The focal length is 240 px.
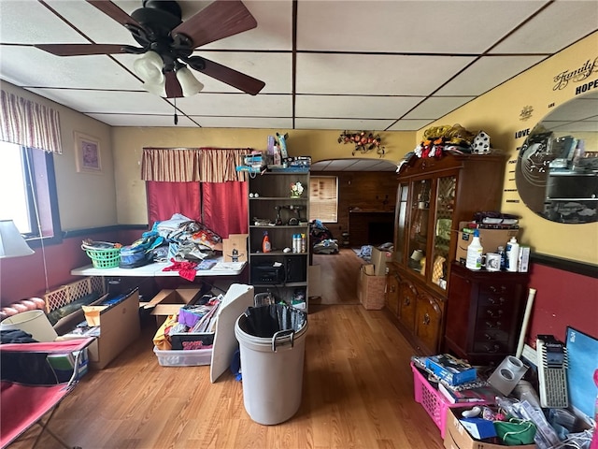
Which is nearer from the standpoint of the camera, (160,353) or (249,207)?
(160,353)

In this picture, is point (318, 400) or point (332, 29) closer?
point (332, 29)

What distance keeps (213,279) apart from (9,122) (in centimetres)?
234

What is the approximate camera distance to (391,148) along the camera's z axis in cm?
322

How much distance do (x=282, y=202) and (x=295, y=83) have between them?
4.90ft

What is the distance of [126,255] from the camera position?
2.56 meters

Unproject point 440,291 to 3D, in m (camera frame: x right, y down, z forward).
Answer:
(1.22, 0.58, 2.05)

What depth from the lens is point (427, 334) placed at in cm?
215

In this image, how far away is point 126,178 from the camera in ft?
10.1

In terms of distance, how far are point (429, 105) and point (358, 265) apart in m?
3.77

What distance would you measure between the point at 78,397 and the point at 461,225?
3174 millimetres

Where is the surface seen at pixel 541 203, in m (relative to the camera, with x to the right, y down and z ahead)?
(1.65, -0.14, 1.61)

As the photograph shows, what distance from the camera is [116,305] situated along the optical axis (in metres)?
2.18

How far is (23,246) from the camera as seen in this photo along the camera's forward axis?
170 cm

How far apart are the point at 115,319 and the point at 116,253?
2.36 feet

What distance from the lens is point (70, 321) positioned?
88.6 inches

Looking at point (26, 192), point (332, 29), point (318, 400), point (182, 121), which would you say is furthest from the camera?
point (182, 121)

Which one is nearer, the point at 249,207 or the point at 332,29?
the point at 332,29

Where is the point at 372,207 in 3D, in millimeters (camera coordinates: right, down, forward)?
(2305, -543, 7465)

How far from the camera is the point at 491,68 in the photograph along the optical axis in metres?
1.68

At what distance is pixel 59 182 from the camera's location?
2.38 m

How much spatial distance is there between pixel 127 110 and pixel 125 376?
2.53 metres

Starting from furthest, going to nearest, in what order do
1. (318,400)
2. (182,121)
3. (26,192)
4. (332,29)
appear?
(182,121)
(26,192)
(318,400)
(332,29)
